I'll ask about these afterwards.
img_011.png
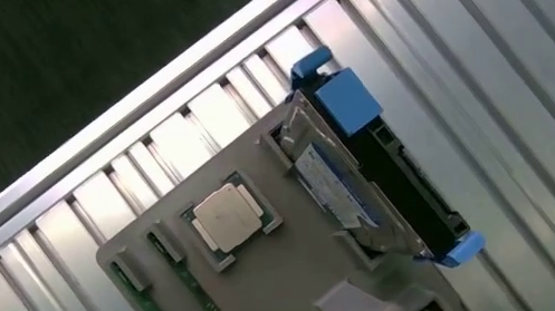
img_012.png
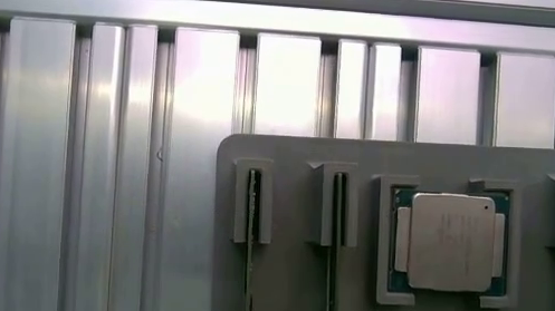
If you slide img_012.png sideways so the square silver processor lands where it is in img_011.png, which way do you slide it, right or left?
left
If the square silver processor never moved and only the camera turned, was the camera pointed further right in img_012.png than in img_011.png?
no
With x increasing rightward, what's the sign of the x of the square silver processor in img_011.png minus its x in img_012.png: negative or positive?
negative
